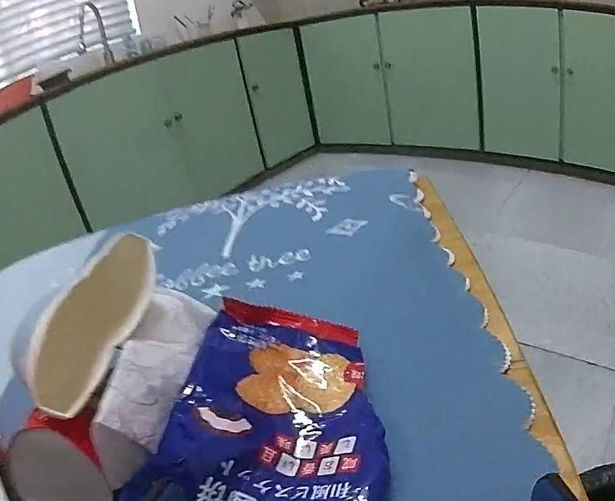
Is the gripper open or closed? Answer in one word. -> Open
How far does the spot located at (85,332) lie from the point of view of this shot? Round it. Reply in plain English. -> The spot located at (85,332) sits 15 centimetres from the camera.
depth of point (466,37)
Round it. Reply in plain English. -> From where the picture was taken, point (466,37) is about 169 centimetres away.
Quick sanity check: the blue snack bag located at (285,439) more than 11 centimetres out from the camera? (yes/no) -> yes
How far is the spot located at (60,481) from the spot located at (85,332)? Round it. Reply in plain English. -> Straight-line distance, the spot located at (60,481) to the spot located at (85,332): 6 centimetres.
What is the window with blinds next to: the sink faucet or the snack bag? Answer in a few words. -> The sink faucet
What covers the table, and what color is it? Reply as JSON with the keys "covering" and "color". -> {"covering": "tablecloth", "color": "blue"}
